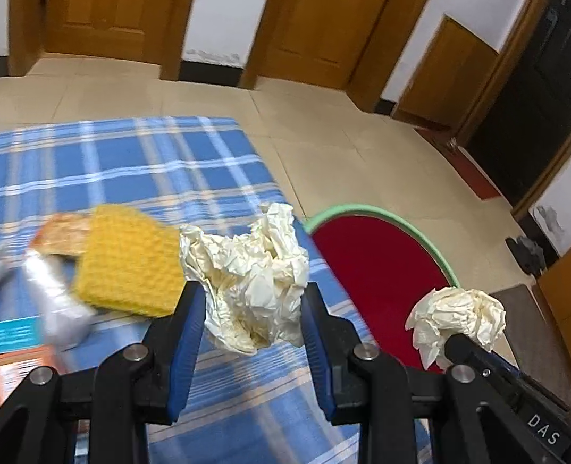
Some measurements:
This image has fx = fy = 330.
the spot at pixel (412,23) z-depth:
1.65 metres.
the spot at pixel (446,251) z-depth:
1.38 metres.
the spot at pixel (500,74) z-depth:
1.99 metres.
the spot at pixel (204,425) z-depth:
0.18 metres.
